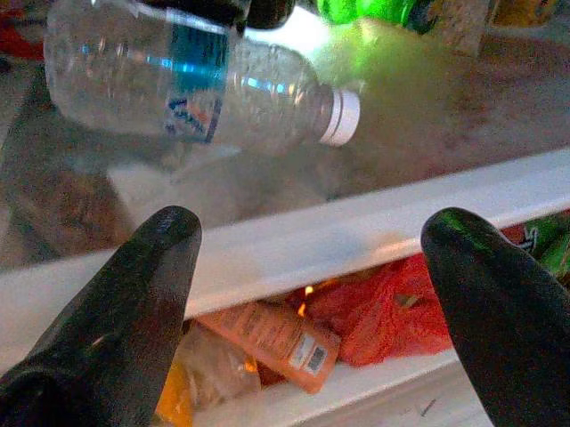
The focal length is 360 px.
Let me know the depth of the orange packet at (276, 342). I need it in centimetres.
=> 29.5
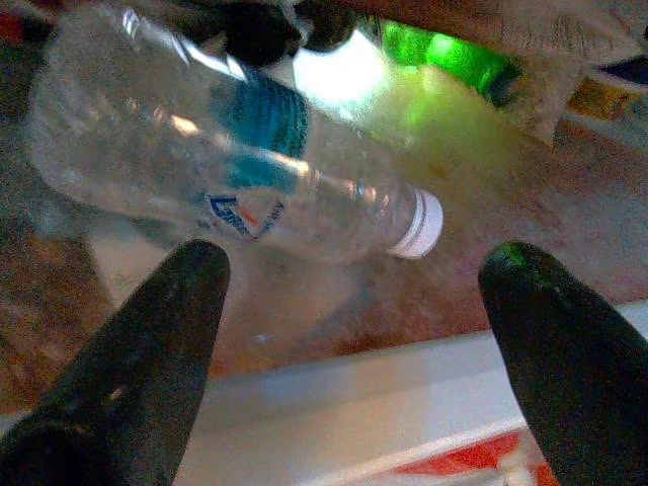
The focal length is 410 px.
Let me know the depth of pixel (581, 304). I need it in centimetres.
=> 7.1
